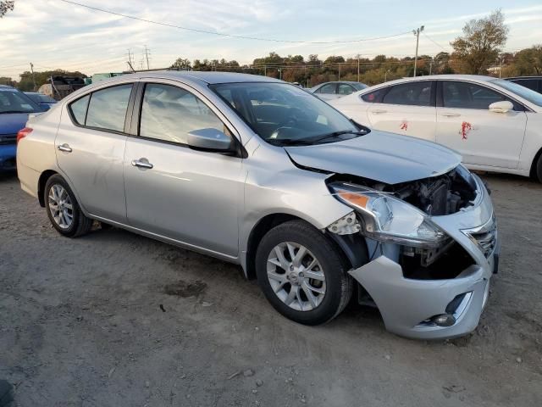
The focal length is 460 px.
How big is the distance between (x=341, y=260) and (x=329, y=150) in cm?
86

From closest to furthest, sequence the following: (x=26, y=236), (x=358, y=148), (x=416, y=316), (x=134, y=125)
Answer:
(x=416, y=316) → (x=358, y=148) → (x=134, y=125) → (x=26, y=236)

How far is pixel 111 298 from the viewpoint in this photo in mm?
3621

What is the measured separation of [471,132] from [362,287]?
4.91 metres

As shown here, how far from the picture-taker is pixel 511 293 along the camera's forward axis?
353 centimetres

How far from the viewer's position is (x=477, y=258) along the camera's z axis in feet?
9.20

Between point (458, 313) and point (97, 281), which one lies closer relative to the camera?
point (458, 313)

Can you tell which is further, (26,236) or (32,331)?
(26,236)

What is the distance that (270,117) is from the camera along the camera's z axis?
3.69m

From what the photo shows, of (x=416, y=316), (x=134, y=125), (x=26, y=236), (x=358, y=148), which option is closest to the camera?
(x=416, y=316)

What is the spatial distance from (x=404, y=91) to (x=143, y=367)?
624cm

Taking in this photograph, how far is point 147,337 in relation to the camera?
10.1 feet

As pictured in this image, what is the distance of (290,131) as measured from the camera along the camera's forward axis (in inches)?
142

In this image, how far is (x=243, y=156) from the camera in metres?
3.30

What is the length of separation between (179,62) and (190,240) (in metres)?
13.9

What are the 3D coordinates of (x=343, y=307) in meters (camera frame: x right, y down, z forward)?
(0.47, 0.67, 2.96)

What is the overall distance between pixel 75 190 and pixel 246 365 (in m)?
2.74

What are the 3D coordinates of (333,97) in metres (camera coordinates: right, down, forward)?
(2.15, -3.68, 15.84)

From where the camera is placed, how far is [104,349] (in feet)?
9.64

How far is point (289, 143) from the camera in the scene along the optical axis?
11.1 feet

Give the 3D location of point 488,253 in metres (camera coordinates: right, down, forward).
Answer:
(1.41, 0.32, 2.97)

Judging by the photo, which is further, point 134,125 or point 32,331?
point 134,125

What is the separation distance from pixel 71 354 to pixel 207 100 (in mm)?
2023
